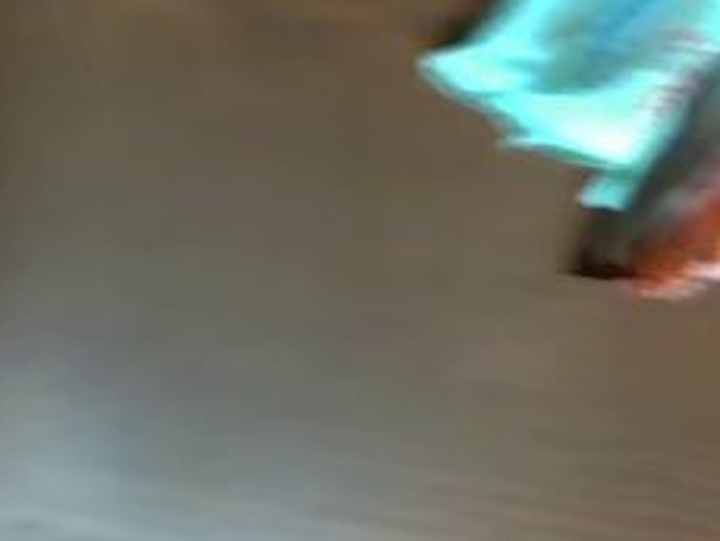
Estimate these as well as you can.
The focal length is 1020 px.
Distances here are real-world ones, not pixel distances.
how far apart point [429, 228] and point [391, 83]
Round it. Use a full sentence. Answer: The 3D distance between point [429, 228] and point [391, 83] comes to 5 centimeters.
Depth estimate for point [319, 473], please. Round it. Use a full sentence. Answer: Looking through the camera, point [319, 473] is about 37 centimeters away.
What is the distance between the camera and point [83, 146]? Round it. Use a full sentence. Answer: The camera is separated from point [83, 146] by 35 centimeters.
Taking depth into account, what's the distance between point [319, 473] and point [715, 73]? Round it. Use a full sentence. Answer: In the real scene, point [319, 473] and point [715, 73] are separated by 19 centimeters, point to point.
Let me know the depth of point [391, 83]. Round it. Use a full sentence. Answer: Seen from the camera, point [391, 83] lies at a depth of 36 centimeters.
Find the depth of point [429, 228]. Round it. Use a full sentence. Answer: Relative to the camera, point [429, 228] sits at a depth of 36 centimeters.
